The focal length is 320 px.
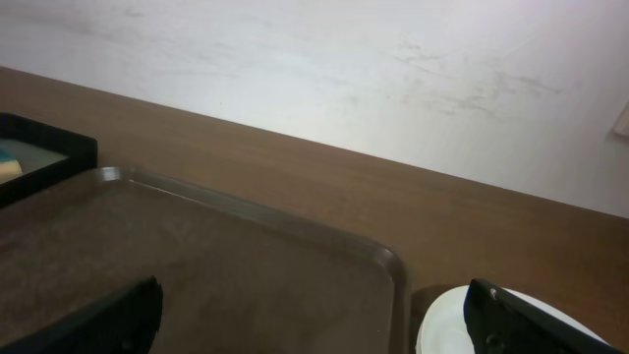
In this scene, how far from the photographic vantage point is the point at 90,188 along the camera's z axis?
390 mm

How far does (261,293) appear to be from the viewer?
296 millimetres

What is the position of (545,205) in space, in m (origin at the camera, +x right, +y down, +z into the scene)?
(0.430, 0.054, 0.581)

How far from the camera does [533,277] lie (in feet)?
1.28

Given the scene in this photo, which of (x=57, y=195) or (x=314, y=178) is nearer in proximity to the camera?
(x=57, y=195)

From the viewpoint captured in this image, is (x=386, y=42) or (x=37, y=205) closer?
(x=37, y=205)

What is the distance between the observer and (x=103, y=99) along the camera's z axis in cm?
67.0

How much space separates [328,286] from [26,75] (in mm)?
850

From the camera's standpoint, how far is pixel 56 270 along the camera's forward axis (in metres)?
0.28

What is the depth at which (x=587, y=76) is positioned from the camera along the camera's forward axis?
0.50 metres

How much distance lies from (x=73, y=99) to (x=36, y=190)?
388 mm

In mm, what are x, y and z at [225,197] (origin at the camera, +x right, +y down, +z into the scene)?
(-109, 27, 403)

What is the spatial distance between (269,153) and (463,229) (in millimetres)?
337

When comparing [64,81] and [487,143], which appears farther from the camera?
[64,81]

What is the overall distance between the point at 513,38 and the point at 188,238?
56.0 centimetres

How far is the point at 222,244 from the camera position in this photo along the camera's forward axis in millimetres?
344

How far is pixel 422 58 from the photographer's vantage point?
1.784ft
